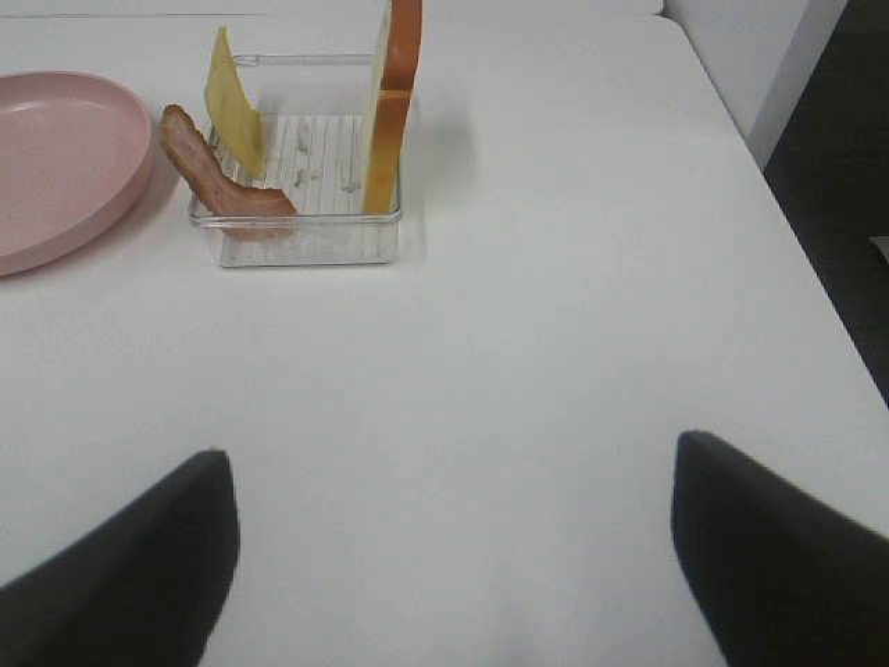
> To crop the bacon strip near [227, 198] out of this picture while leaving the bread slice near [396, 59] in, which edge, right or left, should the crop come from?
left
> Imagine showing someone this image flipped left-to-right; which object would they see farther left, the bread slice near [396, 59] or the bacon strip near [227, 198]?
the bread slice
